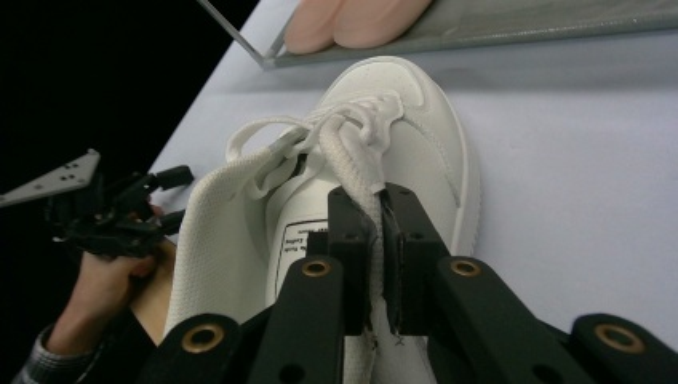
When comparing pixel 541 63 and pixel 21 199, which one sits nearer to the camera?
pixel 541 63

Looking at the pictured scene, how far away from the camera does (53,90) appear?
2.984 feet

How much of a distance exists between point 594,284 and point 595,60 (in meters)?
0.135

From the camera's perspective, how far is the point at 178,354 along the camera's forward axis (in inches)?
2.04

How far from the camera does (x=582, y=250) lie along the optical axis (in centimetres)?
16.7

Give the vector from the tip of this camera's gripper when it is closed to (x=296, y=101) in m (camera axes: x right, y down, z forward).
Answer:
(-0.055, -0.106, 0.272)

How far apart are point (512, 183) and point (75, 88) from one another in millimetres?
1122

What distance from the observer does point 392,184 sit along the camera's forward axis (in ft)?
0.377

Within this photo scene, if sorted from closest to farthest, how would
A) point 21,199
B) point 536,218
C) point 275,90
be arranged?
point 536,218 < point 21,199 < point 275,90

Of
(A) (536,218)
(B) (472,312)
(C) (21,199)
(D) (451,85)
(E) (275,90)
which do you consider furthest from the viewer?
(E) (275,90)

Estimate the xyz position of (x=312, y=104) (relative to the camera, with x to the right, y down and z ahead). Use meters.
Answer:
(-0.027, -0.091, 0.364)

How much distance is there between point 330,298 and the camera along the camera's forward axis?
63 millimetres

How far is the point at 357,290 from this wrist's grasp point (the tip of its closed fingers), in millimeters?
36

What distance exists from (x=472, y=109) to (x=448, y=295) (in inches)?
8.10

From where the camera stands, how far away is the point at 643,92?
0.600 feet

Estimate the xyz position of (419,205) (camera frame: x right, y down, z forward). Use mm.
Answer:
(22, 4, 94)

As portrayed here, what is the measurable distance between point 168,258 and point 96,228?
0.079m

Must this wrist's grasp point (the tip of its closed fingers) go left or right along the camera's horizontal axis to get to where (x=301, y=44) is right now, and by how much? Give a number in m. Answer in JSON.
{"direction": "left", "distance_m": 0.049}

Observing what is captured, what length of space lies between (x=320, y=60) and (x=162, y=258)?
0.956 feet

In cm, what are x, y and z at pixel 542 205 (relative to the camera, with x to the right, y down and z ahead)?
(11.0, 0.8, 18.6)

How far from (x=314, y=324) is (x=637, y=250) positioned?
170 millimetres

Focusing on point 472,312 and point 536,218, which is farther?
point 536,218

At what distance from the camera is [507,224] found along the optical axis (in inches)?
7.58

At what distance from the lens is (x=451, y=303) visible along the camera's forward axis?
63 millimetres

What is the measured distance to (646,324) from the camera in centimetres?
14.2

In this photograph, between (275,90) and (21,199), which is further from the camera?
(275,90)

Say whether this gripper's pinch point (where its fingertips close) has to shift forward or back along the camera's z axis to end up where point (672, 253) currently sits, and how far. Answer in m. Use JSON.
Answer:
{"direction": "forward", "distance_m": 0.035}
